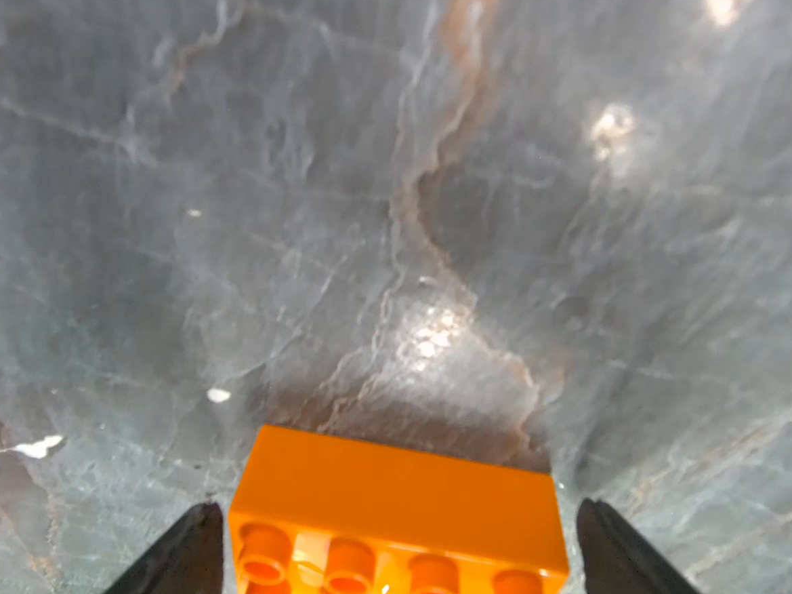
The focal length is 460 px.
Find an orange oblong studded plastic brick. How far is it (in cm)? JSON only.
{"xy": [413, 541], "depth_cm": 8.3}
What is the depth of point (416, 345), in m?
0.08
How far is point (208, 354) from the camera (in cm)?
9.0
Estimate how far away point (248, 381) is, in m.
0.09
